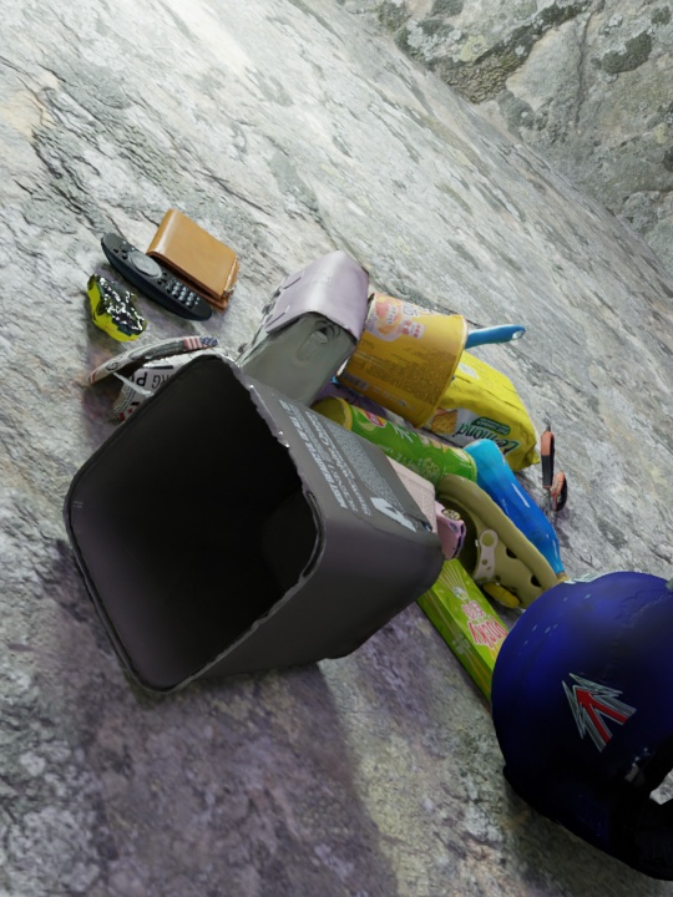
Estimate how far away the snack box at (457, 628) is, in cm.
116.6
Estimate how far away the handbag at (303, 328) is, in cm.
121.8
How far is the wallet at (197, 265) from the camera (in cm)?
129.4
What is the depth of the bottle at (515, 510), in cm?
137.6
